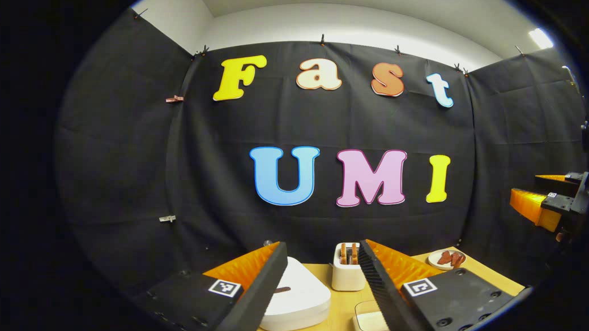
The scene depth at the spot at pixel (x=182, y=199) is 85.8 cm.
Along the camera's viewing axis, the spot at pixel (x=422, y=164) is 75.0 cm out.
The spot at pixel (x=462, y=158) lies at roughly 70.3 cm from the camera.
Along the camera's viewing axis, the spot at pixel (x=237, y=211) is 84.9 cm out.
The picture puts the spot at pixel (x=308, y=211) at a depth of 82.4 cm.
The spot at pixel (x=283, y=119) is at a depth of 83.9 cm.
